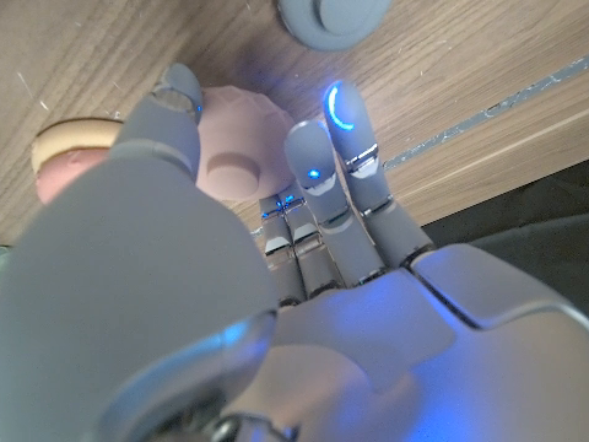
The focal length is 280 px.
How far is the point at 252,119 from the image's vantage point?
0.130 m

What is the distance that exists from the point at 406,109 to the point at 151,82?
0.620ft

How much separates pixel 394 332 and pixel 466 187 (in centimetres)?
40.6

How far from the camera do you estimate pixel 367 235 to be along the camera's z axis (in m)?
0.112

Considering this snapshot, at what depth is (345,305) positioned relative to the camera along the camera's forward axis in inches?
2.83

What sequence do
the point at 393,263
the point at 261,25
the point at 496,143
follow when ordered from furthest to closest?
1. the point at 496,143
2. the point at 261,25
3. the point at 393,263

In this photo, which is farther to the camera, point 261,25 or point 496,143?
point 496,143

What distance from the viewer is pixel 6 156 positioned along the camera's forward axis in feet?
0.666

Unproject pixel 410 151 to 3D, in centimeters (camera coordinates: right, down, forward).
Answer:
(12.4, -6.7, 28.2)

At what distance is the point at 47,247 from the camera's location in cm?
5.1

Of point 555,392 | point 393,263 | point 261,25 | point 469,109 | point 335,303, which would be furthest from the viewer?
point 469,109

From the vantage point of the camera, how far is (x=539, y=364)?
1.90 inches

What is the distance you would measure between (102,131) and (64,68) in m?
0.034

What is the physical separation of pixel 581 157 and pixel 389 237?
1.615 ft

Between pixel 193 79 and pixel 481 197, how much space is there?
1.557ft

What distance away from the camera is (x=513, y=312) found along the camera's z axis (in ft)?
0.184

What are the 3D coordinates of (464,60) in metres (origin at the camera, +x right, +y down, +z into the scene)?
(0.127, -0.109, 0.195)

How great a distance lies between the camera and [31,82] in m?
0.164

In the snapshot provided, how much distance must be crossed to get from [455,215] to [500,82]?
0.296 meters

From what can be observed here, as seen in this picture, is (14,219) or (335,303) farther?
(14,219)

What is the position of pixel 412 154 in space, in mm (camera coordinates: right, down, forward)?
(129, -66, 287)

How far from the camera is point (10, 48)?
14.9 centimetres

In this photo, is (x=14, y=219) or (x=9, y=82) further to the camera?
(x=14, y=219)
